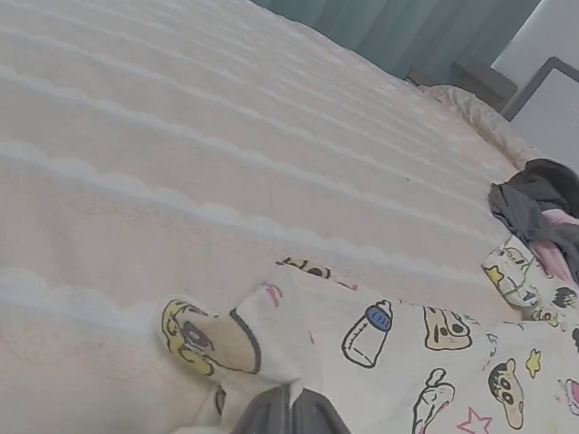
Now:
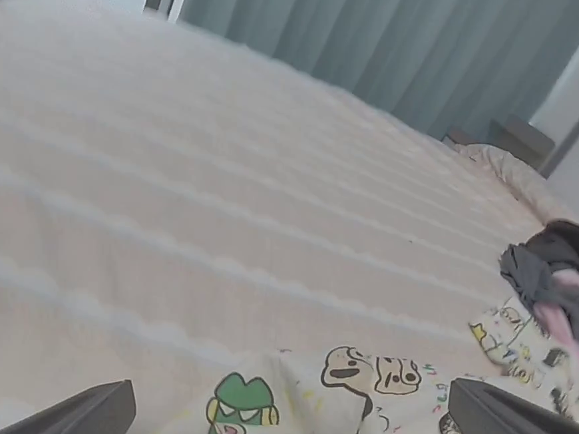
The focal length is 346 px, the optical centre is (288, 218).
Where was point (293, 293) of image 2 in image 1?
[305, 243]
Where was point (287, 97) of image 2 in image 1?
[250, 28]
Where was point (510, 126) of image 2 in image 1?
[471, 68]
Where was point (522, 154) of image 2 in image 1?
[484, 96]
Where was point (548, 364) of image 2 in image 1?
[560, 304]
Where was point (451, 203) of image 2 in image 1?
[432, 141]
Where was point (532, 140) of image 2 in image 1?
[494, 82]
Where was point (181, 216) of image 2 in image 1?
[149, 153]
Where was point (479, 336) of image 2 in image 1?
[495, 279]
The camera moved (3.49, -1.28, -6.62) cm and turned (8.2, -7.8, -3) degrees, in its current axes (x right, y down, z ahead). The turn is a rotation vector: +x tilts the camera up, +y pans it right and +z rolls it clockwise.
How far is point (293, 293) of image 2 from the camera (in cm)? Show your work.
Match in image 1: (305, 243)
Lens distortion: small
With the camera's turn undone = (305, 243) rotated by (-8.2, 7.8, 3) degrees = (351, 297)
Shift in x = 351 − 293 = 58 px
Pixels from centre = 351 − 288 = 63 px
Depth = (focal length × move right − pixels from centre × move ahead) ÷ shift = (346 × 3.49 − 63 × (-6.62)) ÷ 58 = (1207.54 − (-417.06)) ÷ 58 = 1624.6 ÷ 58 = 28.0 cm
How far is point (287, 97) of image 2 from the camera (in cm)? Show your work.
Match in image 1: (250, 28)
Lens distortion: too large to triangulate
Estimated depth ≈ 73.5 cm
